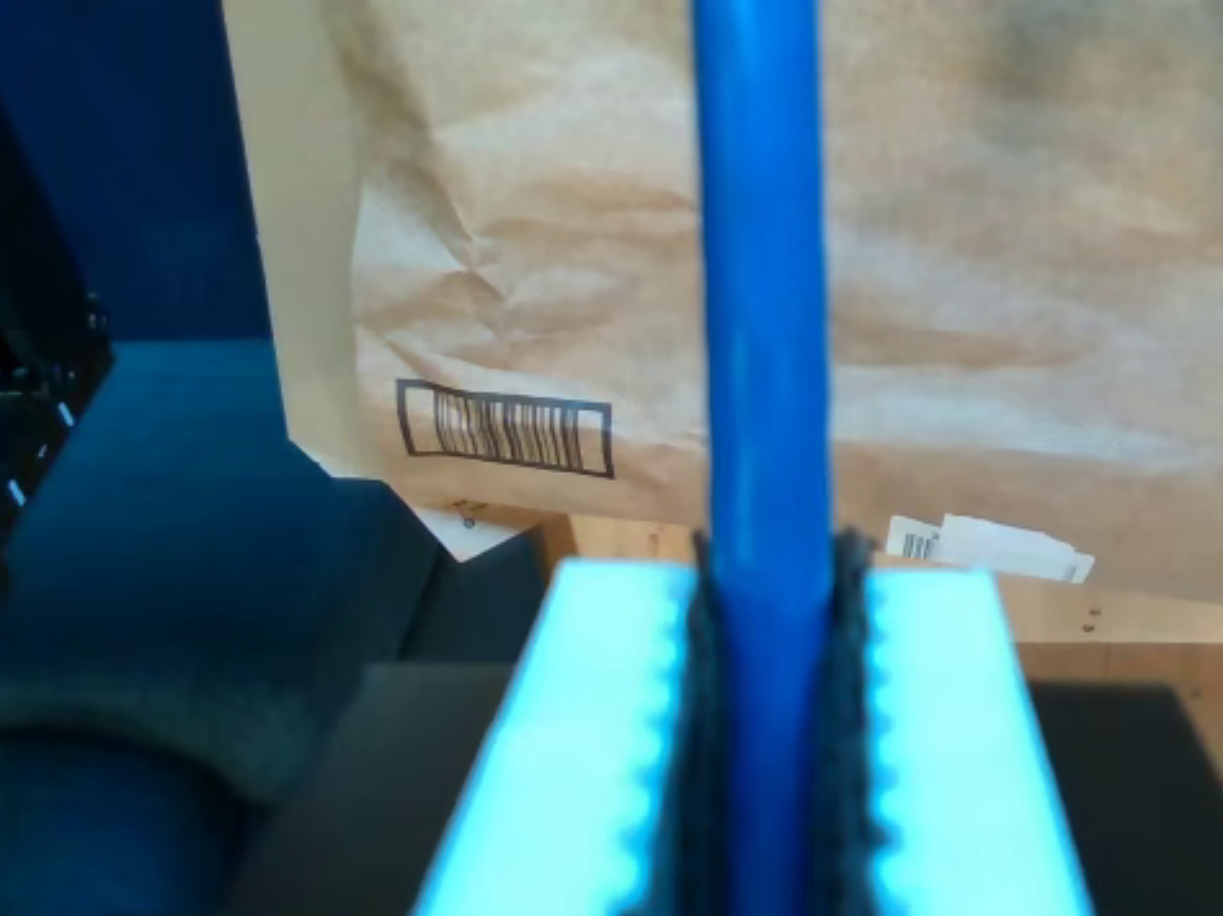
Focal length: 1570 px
| width across the printed barcode at <537, 432> | 25 mm. |
| the printed barcode at <537, 432> overall length | 73 mm. |
| the printed barcode at <537, 432> z distance from camera | 560 mm. |
